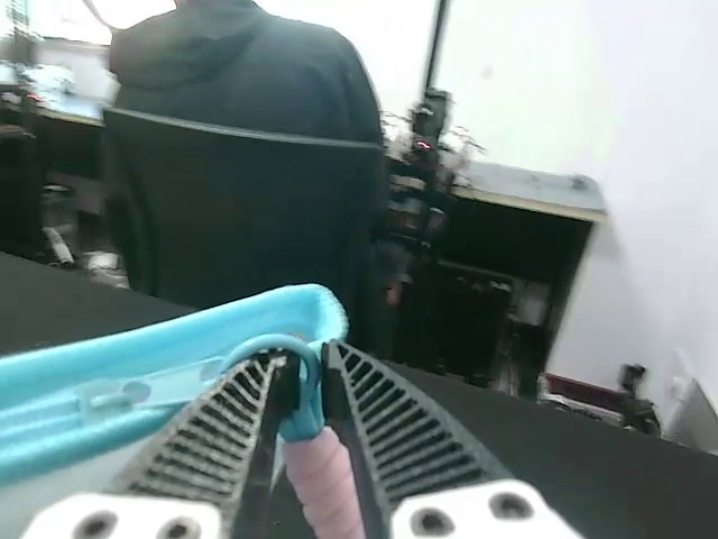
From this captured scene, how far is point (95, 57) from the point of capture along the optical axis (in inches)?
94.83

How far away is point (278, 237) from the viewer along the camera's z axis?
802 mm

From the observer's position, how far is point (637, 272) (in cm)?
155.7

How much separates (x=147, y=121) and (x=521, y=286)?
1287mm

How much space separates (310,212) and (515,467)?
51.3 cm

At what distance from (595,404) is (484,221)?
67.9cm

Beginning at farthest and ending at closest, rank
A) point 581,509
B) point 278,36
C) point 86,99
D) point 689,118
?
1. point 86,99
2. point 689,118
3. point 278,36
4. point 581,509

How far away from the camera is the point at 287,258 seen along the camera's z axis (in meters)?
0.821

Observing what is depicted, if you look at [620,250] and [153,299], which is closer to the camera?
[153,299]

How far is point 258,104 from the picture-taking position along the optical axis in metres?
0.794

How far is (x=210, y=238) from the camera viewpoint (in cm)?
81.8

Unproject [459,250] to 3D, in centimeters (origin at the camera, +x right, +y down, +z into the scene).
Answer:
(35.1, -4.3, 166.5)

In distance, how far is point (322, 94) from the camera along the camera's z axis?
2.610ft

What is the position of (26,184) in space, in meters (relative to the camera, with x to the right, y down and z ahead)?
(-1.302, -0.318, 2.040)

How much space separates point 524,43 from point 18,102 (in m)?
1.961

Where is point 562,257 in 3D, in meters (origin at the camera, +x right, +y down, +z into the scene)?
(0.661, -0.021, 1.603)

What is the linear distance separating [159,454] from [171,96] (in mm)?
834

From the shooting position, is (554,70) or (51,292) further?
(554,70)

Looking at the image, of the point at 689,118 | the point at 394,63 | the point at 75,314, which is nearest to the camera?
the point at 75,314

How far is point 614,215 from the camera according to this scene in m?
1.565

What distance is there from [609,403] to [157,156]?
1.519 meters

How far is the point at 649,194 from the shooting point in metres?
1.501

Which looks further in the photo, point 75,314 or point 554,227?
point 554,227
